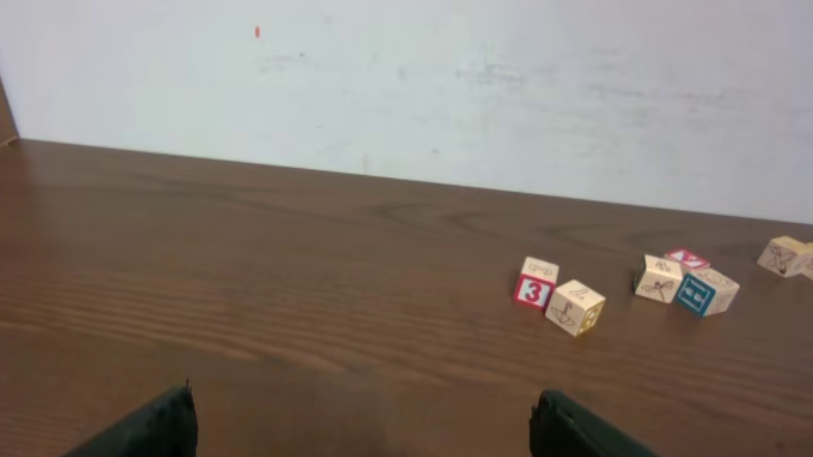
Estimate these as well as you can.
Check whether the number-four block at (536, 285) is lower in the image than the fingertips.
no
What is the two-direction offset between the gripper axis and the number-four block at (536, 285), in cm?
right: 14.5cm; down: 12.5cm
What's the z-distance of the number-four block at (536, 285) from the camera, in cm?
approx. 38.8cm
